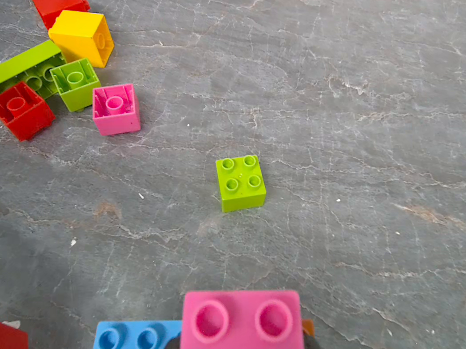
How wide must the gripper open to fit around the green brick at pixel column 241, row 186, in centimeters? 3.1 centimeters.
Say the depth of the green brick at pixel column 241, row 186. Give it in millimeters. 211 millimeters.
